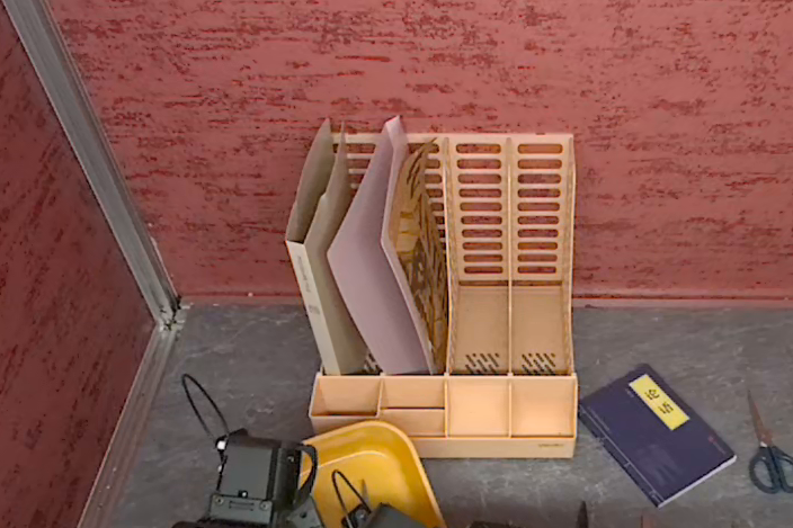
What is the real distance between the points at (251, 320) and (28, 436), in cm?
35.8
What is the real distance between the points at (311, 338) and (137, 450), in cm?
30.9
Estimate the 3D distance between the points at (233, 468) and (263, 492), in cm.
3.2
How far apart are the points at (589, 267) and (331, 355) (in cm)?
43.4
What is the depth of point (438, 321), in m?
1.095
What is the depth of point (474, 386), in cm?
102.2
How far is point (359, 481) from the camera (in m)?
0.953
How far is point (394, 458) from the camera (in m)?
0.967
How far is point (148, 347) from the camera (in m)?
1.242
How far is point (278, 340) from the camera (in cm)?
119.9
